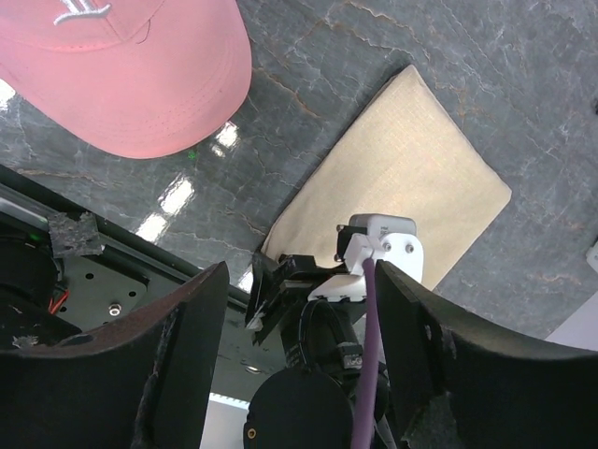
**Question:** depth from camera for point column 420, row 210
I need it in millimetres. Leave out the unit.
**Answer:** 428

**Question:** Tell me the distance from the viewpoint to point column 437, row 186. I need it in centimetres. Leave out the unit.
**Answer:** 41.9

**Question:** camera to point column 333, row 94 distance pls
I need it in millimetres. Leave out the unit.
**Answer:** 326

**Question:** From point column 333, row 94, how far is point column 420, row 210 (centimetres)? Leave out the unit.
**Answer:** 18.0

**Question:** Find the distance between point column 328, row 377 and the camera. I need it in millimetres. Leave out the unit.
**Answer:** 174

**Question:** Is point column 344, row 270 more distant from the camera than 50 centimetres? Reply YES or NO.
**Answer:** NO.

